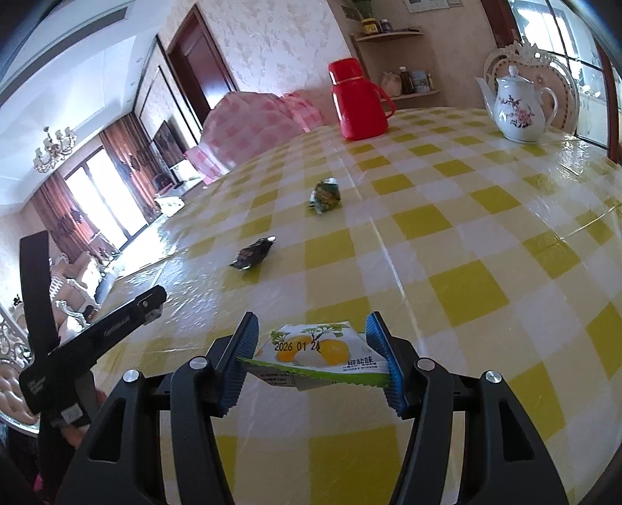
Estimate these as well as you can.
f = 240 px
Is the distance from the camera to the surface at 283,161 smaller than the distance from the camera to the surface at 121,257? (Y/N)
Y
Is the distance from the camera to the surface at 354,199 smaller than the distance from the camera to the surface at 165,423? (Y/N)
N
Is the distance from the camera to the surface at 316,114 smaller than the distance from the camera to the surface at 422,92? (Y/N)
N
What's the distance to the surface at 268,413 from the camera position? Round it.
15 centimetres
